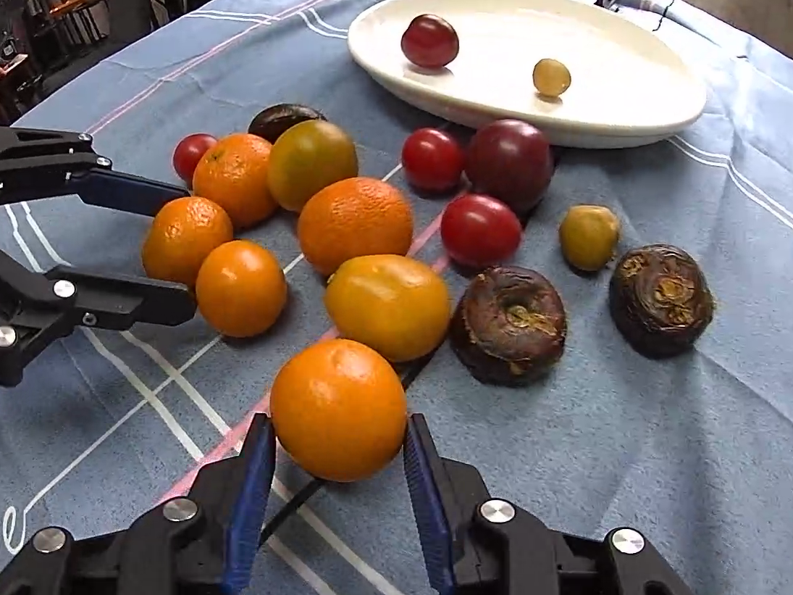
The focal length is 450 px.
Holding the camera still, in which sideways direction must the white plate at pixel (633, 93) be moved to be centred in the image? Answer in JSON. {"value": "left"}
Pick the dark red fruit at pixel (428, 40) as your reference: is the small orange at pixel (242, 289) to the left or to the right in the frame? Answer in JSON. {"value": "left"}
Hey, quick question: would the small orange at pixel (242, 289) be too wide for the gripper if the fingers open to 0.01 m? Answer in JSON. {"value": true}
In camera depth, does carrying the white plate at pixel (633, 93) to the small orange at pixel (242, 289) take it farther from the lens or closer to the lens? Answer in JSON. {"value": "closer"}
